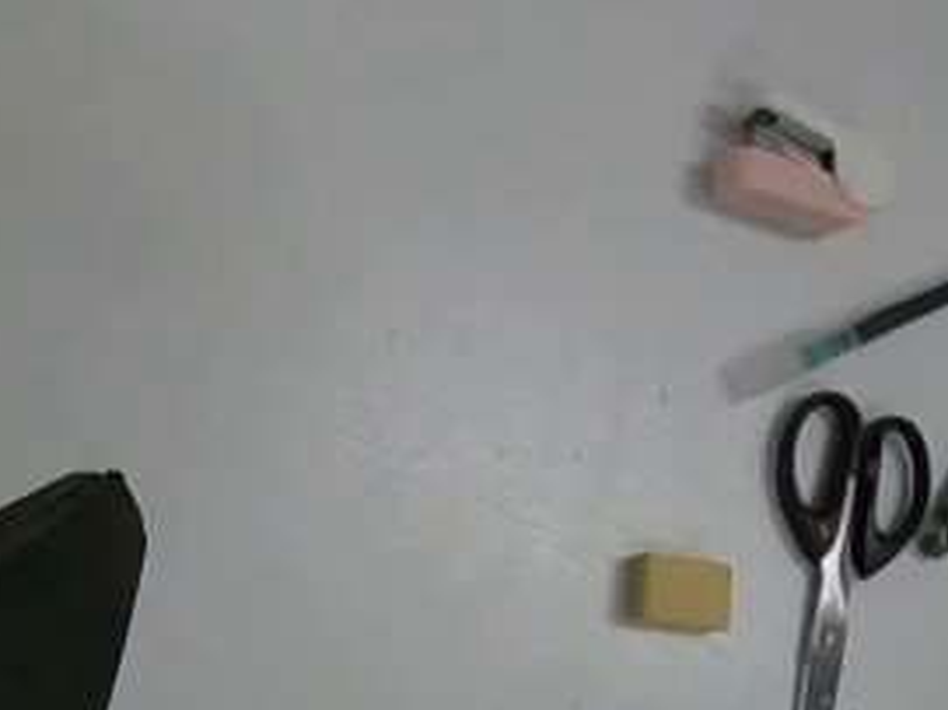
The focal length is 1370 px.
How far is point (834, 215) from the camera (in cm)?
49.4
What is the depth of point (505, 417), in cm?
44.0
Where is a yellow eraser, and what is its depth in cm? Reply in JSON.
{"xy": [676, 592], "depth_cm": 44.1}
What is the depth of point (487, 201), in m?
0.455
